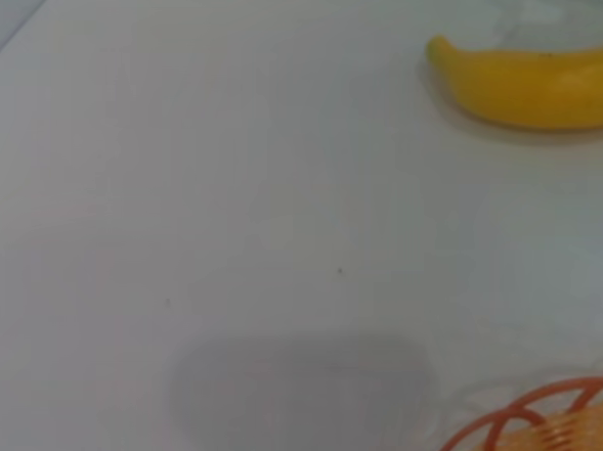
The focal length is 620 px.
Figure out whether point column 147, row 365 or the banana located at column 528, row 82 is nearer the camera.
point column 147, row 365
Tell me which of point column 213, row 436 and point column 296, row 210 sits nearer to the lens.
point column 213, row 436
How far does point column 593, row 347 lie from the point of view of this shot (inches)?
10.3
